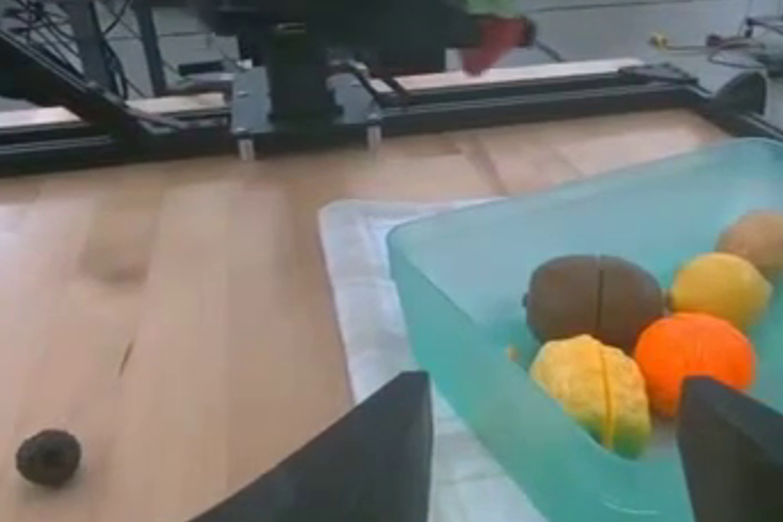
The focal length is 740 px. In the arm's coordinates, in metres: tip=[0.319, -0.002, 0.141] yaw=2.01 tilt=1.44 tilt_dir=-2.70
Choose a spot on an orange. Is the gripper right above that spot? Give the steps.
Orange: pixel (694, 353)
Going straight down, the gripper lands: below the picture
Offset right in the picture ≈ 0.074 m
Offset up in the picture ≈ 0.179 m
Picture right, in the arm's axes = (cos(yaw), sin(yaw)) = (cos(2.01), sin(2.01)) = (-0.425, 0.905)
Picture up, in the arm's axes = (-sin(yaw), cos(yaw)) = (-0.905, -0.425)
Move = offset right × picture right + offset up × picture up = 0.074 × (-0.425, 0.905) + 0.179 × (-0.905, -0.425) = (-0.193, -0.009) m
Target = tip + move = (0.319, -0.002) + (-0.193, -0.009) = (0.126, -0.011) m
Distance to move = √((-0.193)² + (-0.009)²) = 0.193 m
Lined up (within 0.02 m)? 0.193 ≥ 0.02, so no
